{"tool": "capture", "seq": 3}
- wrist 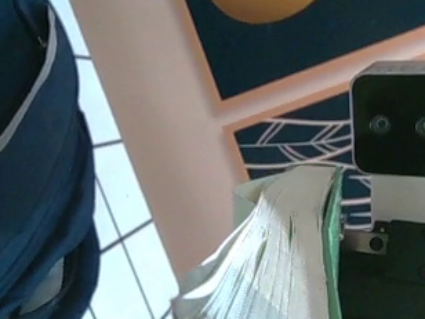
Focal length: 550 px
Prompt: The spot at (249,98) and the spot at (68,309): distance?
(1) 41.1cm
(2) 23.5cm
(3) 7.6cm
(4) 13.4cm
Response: (1)

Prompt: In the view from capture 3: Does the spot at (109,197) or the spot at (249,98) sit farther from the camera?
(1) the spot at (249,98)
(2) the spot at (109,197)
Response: (1)

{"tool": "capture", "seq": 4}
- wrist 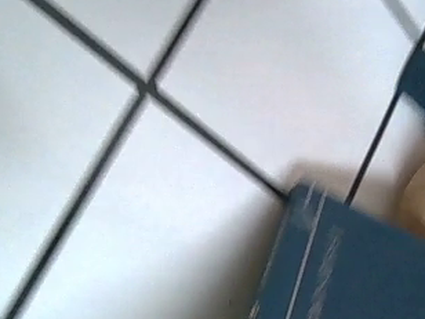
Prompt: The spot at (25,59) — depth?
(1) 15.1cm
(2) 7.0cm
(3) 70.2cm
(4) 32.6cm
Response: (1)

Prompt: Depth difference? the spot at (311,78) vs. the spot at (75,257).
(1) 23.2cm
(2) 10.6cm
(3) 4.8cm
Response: (3)

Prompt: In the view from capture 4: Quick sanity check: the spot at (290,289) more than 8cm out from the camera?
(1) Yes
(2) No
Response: (1)

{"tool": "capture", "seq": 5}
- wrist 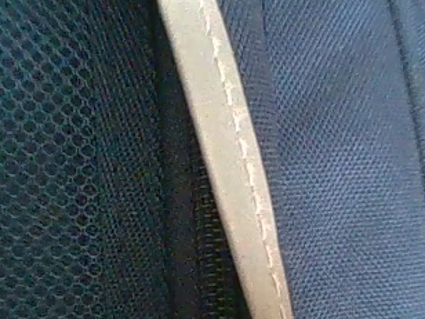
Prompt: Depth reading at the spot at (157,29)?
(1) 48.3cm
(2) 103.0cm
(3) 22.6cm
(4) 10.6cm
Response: (4)

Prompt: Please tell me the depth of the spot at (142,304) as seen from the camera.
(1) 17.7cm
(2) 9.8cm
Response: (2)

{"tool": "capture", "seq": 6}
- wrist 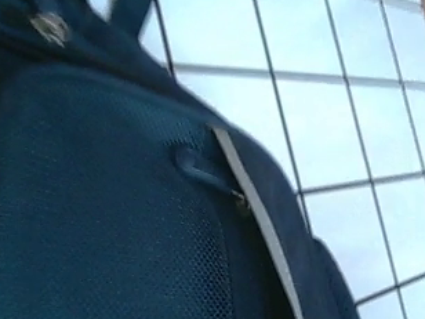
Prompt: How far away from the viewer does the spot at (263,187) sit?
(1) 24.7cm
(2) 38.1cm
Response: (1)

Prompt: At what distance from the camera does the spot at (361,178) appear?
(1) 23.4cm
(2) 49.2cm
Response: (2)

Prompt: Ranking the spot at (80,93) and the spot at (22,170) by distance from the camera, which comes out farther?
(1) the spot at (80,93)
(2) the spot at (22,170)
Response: (1)

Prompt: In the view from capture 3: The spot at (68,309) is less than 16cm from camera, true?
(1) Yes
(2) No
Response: (2)

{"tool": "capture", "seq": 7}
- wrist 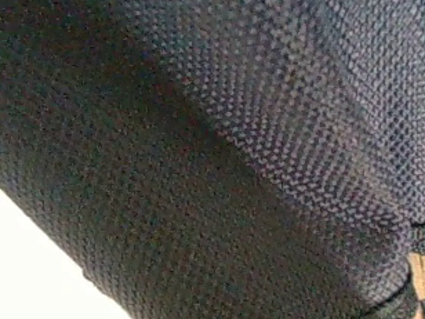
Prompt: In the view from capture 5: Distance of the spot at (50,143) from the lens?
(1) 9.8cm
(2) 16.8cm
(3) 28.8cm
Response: (1)

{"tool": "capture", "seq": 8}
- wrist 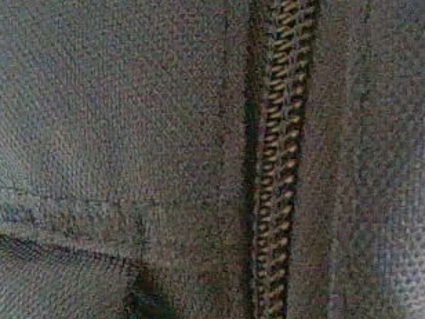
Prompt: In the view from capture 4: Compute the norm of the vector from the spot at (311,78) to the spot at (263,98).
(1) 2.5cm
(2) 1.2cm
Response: (1)

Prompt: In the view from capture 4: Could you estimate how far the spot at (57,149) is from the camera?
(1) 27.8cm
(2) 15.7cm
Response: (2)

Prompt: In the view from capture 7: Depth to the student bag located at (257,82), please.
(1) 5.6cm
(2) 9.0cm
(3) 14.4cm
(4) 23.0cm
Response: (1)

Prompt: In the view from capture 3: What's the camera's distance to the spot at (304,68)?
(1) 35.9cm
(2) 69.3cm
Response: (2)

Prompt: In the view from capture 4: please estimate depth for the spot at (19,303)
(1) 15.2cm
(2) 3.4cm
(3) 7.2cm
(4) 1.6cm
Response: (1)

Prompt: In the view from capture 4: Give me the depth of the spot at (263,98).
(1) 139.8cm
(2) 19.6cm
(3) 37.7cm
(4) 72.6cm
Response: (2)

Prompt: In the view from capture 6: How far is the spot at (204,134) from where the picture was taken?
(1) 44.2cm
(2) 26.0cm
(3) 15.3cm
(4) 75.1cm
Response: (2)

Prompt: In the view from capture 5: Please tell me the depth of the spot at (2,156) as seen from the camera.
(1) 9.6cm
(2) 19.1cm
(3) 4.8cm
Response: (1)

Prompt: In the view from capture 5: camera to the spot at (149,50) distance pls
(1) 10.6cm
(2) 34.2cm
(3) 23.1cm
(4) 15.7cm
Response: (1)

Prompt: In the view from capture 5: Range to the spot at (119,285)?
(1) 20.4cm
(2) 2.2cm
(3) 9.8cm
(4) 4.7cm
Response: (3)

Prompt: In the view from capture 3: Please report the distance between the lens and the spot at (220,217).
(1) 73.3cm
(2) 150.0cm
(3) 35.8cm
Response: (1)

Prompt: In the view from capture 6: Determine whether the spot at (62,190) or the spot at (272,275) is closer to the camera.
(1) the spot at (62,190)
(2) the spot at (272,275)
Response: (1)

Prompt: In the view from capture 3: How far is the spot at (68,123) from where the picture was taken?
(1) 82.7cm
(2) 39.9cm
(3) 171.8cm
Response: (2)

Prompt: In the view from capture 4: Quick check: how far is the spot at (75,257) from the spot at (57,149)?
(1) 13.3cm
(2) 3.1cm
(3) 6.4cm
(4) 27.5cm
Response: (2)

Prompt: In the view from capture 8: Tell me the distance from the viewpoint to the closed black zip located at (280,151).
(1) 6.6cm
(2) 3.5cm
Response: (1)

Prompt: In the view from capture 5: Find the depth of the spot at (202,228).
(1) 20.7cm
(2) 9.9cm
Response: (2)

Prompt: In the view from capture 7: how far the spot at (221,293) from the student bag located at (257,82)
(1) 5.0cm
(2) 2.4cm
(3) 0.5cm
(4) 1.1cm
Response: (2)

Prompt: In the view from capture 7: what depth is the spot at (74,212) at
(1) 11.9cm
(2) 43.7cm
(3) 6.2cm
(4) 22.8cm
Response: (3)

